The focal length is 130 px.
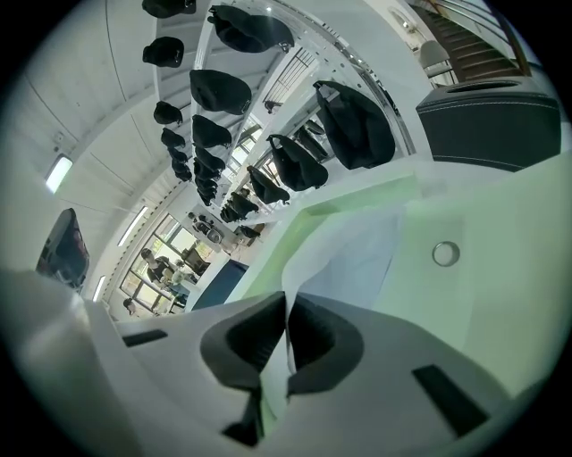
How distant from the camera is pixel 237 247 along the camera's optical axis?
367.6cm

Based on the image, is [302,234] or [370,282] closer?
[370,282]

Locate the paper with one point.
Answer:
(354,254)

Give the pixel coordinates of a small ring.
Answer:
(444, 254)

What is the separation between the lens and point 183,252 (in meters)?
2.737

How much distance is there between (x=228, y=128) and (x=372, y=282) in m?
1.430

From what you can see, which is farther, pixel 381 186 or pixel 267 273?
pixel 267 273

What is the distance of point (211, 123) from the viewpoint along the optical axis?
491mm

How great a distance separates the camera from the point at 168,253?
3738 millimetres

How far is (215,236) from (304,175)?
412.3cm

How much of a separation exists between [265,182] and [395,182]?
1.829ft

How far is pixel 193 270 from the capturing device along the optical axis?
2744 millimetres

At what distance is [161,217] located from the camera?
141.70 inches

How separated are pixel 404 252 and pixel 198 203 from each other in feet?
16.250

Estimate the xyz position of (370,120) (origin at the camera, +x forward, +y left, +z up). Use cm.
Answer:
(22.2, -18.9, 23.5)

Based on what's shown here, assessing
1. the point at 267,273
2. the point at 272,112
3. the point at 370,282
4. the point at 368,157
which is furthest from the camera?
the point at 272,112

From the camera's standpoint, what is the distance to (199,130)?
49.3 centimetres

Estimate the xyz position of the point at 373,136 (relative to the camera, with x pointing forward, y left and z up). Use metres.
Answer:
(0.238, -0.199, 0.204)

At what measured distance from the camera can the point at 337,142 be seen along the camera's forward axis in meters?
0.285
